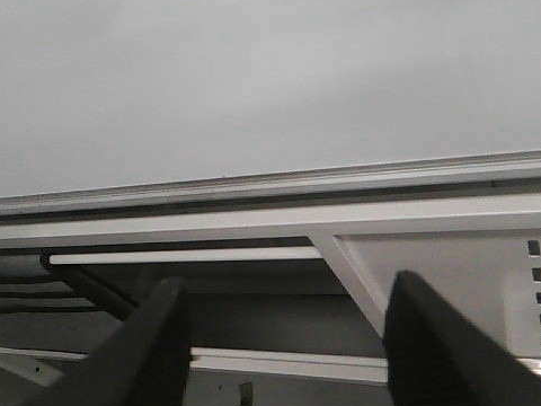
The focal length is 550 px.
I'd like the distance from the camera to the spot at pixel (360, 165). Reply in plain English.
The spot at pixel (360, 165) is at a depth of 12.9 inches.

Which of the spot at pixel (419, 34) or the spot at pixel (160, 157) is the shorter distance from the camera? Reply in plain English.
Of the spot at pixel (419, 34) and the spot at pixel (160, 157), nearest the camera position is the spot at pixel (419, 34).

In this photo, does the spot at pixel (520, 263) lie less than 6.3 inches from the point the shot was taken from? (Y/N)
N

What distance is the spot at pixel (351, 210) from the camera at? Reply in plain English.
The camera sees the spot at pixel (351, 210) at a depth of 14.8 inches.

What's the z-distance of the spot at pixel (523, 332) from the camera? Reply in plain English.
The spot at pixel (523, 332) has a depth from the camera of 19.7 inches.

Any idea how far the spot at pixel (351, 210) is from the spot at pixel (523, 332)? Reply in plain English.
As the crow flies, the spot at pixel (351, 210) to the spot at pixel (523, 332) is 9.4 inches.

